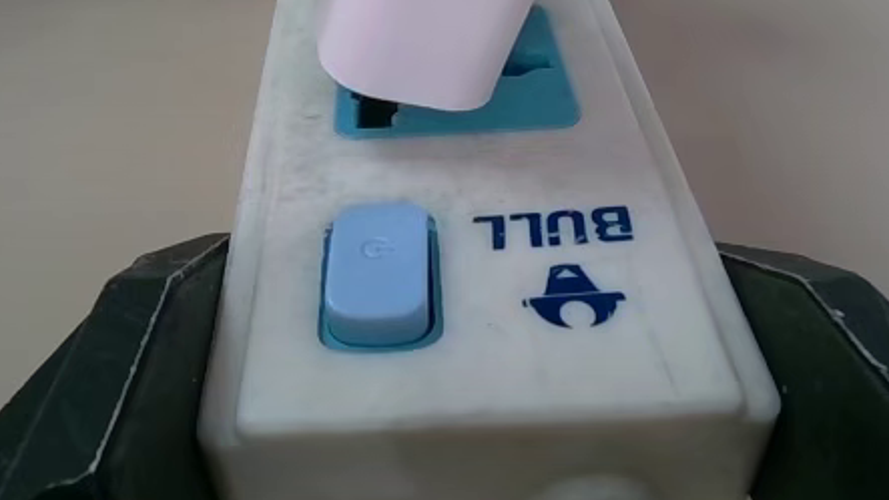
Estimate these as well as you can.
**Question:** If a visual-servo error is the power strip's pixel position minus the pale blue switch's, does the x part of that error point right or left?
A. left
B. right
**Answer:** B.

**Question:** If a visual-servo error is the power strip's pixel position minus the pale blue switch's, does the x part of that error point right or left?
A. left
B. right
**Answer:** B.

